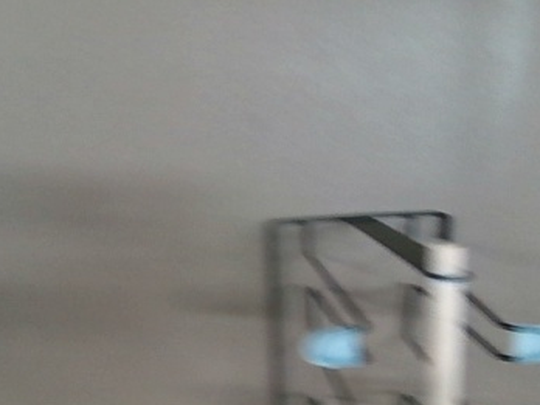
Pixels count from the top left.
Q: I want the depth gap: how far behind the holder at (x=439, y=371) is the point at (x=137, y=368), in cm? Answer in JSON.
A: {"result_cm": 16.9}
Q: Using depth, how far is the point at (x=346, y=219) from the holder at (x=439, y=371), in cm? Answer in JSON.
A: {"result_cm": 18.1}
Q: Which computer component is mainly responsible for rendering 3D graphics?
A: The graphics card (GPU)
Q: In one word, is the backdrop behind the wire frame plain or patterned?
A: Plain
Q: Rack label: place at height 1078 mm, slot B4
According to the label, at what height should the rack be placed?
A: The rack should be placed at a height of 1078 mm.
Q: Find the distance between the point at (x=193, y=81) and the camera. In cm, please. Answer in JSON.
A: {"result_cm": 42.7}
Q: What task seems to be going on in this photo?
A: A white cylindrical object seems to be being placed on or taken off a dark wire rack.
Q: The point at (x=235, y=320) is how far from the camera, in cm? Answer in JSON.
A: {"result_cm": 45.1}
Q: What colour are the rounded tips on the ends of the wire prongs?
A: Light blue
